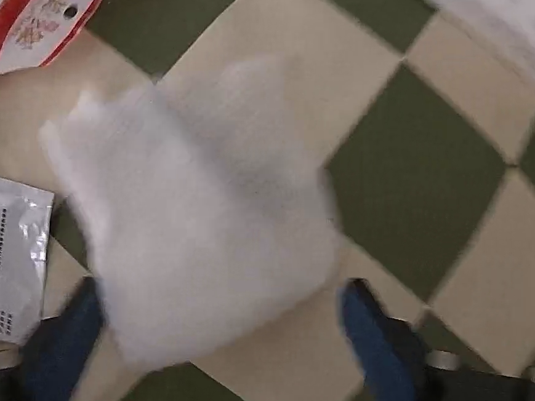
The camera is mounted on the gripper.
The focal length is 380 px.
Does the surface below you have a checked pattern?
Yes, it has a checked pattern.
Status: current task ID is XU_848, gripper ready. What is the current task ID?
XU_848
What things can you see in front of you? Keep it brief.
White fluffy sheet, silvery packet, red-and-white packaging, another white item, checked surface
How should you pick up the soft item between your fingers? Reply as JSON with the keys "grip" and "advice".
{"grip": "gentle pinch", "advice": "Pinch a fold of the soft material and lift slowly so it doesn't tear."}
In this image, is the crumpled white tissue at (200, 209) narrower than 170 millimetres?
yes
